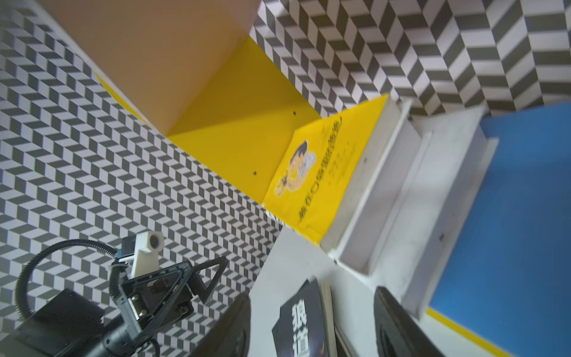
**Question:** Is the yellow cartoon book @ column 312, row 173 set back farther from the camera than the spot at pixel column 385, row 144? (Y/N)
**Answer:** Y

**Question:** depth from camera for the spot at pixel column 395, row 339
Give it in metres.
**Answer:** 0.069 m

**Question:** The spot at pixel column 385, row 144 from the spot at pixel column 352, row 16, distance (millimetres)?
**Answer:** 227 mm

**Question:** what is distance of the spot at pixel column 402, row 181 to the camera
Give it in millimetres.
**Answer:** 193 mm

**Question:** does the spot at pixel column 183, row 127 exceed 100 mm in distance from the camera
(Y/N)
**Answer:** Y

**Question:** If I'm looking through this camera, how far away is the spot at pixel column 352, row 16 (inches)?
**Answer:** 11.6 in

